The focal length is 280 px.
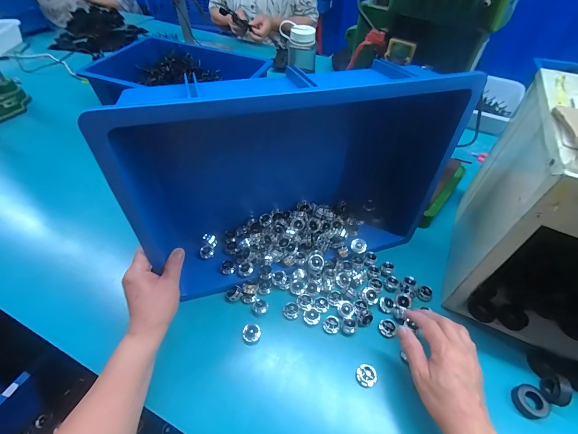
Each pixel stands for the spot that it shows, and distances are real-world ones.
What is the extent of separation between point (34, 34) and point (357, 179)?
6.179 feet

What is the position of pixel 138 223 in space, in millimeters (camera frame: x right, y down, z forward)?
(-228, 10, 427)

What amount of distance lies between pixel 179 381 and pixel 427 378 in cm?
30.9

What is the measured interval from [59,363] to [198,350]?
36.1cm

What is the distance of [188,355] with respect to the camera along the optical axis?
1.305ft

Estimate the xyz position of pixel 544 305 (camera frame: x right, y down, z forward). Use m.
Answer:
(0.408, 0.141, 0.451)

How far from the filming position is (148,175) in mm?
402

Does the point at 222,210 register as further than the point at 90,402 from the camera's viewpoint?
Yes

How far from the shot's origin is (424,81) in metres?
0.331

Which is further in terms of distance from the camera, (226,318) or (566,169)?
(226,318)

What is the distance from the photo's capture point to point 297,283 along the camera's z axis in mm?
467

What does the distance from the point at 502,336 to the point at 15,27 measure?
2.038 metres

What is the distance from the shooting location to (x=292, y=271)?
47.7 cm

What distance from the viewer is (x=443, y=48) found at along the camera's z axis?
461mm

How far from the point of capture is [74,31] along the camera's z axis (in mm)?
1325

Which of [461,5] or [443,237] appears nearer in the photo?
[461,5]

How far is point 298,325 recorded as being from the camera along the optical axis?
0.429 metres

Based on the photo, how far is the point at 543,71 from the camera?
0.439 m

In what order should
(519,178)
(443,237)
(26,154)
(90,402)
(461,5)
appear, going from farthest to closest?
(26,154) > (443,237) > (461,5) > (519,178) > (90,402)

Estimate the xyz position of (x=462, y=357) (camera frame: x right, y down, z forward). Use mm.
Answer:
(196, 160, 320)

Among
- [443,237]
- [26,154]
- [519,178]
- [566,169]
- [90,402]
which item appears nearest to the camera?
[566,169]

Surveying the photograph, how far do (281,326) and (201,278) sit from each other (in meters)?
0.151

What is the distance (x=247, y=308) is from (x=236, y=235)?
0.137m
